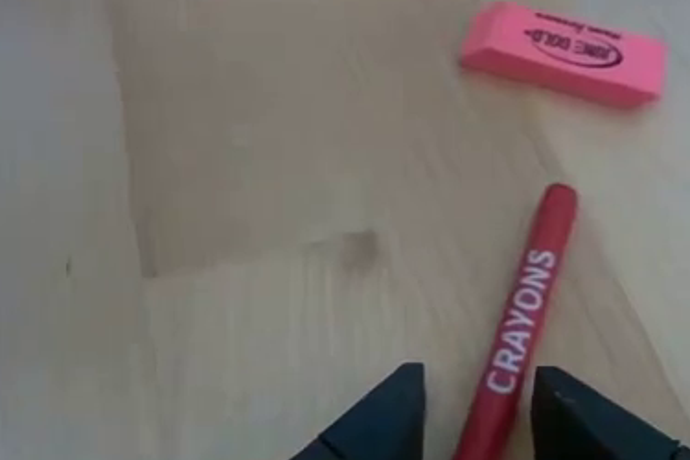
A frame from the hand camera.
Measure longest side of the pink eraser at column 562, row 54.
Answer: about 1.9 inches
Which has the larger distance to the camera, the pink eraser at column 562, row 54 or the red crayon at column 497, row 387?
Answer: the pink eraser
